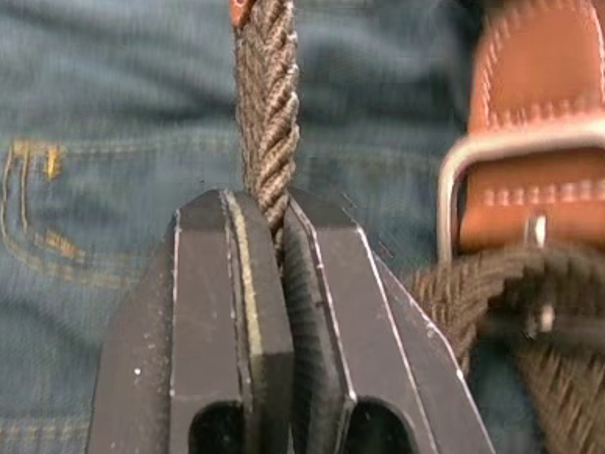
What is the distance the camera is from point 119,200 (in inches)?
6.44

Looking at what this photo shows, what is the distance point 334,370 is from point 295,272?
0.016 meters

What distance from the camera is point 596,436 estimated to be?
0.117 m

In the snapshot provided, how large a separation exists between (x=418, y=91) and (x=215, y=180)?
5.9 centimetres

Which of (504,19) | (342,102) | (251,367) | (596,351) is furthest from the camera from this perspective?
(342,102)

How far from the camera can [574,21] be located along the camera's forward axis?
132 millimetres

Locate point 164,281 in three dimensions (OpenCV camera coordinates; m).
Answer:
(-0.016, 0.006, 0.070)

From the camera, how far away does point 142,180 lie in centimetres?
16.6

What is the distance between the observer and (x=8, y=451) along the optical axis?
0.143m

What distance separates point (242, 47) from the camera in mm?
98

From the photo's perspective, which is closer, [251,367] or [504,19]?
[251,367]

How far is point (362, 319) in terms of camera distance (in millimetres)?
67

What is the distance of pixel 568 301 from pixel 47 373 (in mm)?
117

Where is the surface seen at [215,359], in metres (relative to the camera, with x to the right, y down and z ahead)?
(-0.009, 0.013, 0.061)

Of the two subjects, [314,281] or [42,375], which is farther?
[42,375]

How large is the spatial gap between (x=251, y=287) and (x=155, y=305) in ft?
0.036

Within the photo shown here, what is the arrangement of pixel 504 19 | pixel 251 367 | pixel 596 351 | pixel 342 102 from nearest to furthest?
1. pixel 251 367
2. pixel 596 351
3. pixel 504 19
4. pixel 342 102

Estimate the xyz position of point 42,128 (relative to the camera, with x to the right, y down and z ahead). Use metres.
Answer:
(-0.078, -0.029, 0.175)

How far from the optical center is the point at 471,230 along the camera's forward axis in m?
0.135

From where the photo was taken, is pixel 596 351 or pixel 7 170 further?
pixel 7 170

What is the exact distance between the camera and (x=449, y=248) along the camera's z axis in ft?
0.453

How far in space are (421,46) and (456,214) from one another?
0.191ft
